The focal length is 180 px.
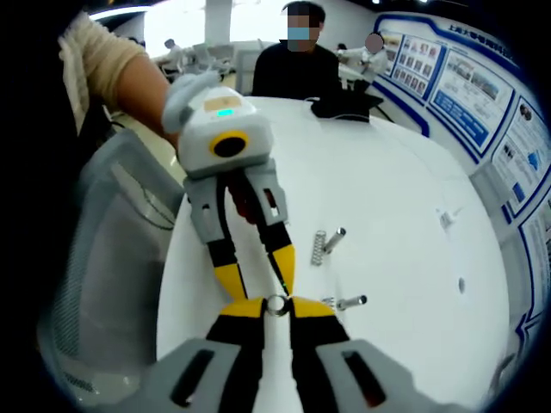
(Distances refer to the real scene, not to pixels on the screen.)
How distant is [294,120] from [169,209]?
1.323ft

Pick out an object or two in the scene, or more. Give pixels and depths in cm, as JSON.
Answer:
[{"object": "person", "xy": [301, 60], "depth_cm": 61.9}]

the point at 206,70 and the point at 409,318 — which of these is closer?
the point at 409,318

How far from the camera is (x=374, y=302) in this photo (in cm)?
21.8

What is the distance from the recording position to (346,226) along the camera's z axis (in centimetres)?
28.8

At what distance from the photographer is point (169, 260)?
0.226 metres

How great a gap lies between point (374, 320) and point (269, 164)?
25.1cm

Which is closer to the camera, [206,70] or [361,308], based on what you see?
[361,308]

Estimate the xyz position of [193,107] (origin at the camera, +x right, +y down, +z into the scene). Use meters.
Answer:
(-0.059, -0.074, 0.101)

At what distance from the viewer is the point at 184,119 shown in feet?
0.353

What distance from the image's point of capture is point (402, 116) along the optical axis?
7.070ft

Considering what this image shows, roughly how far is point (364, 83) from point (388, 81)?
4.521ft

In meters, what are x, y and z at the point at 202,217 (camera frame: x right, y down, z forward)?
(-0.065, 0.003, 0.146)

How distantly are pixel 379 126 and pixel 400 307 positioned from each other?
61.7 centimetres

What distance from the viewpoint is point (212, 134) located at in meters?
0.102

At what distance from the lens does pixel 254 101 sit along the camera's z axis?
0.539 metres

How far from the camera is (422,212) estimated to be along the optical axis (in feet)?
1.087

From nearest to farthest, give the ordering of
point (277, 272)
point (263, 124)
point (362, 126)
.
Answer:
point (263, 124), point (277, 272), point (362, 126)
